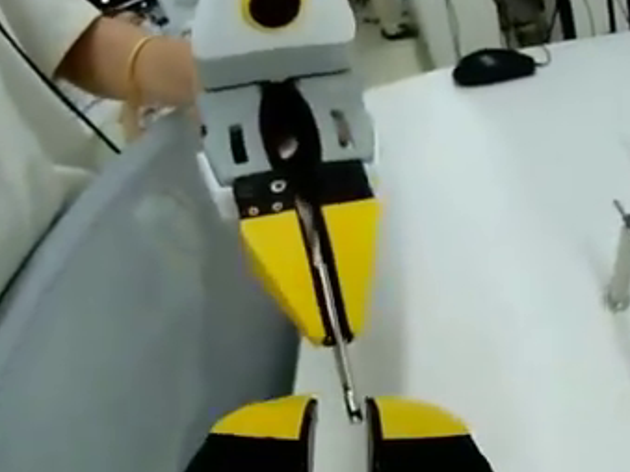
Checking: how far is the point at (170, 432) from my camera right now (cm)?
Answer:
22.3
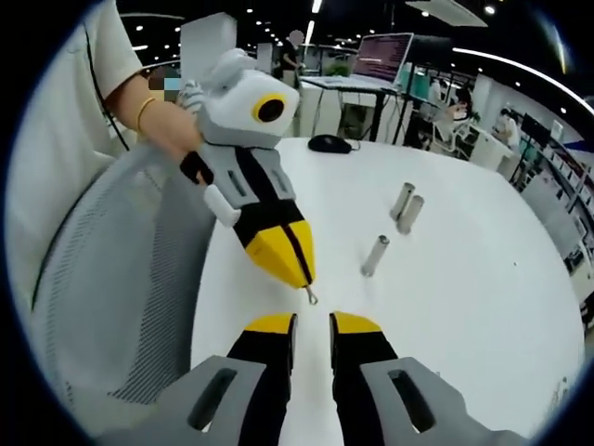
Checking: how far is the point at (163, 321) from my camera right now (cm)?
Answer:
17.4
